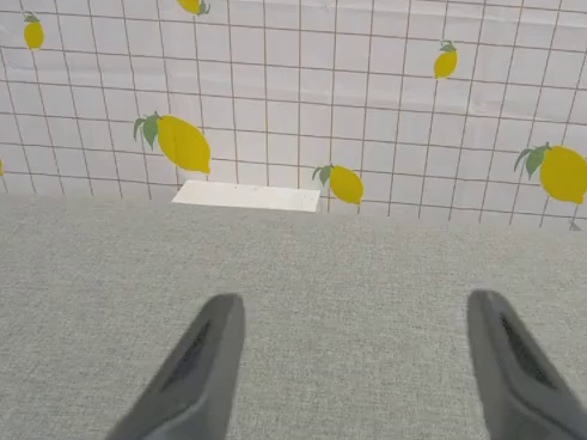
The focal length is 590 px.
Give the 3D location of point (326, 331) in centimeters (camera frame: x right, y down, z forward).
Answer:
(1.7, 5.7, 29.7)

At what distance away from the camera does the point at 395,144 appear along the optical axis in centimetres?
91.1

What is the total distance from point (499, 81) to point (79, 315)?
71.5cm

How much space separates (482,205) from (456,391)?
722 mm

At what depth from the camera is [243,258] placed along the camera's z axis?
365mm

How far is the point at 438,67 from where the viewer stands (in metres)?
0.850

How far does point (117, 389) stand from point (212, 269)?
0.106 metres

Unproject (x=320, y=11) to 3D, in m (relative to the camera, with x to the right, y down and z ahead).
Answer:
(0.039, -0.288, 0.838)

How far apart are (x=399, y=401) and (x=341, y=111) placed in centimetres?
69.2

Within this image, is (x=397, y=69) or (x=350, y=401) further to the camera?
(x=397, y=69)

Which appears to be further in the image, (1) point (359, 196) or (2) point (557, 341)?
(1) point (359, 196)

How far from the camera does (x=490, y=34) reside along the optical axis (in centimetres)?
81.8

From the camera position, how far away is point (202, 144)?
0.959 metres

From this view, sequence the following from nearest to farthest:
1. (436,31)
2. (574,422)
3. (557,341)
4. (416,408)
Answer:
(574,422), (416,408), (557,341), (436,31)

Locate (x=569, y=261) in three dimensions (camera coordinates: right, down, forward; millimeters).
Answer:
(175, 26, 362)

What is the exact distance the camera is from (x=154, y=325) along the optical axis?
0.304 m

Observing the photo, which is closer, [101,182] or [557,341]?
[557,341]

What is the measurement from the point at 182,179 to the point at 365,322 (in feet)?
2.422

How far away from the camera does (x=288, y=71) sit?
88.4cm

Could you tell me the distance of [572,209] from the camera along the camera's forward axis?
0.920 metres

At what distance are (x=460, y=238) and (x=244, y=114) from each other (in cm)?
59.3

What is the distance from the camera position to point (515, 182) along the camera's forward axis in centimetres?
91.2

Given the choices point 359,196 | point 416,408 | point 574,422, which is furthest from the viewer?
point 359,196
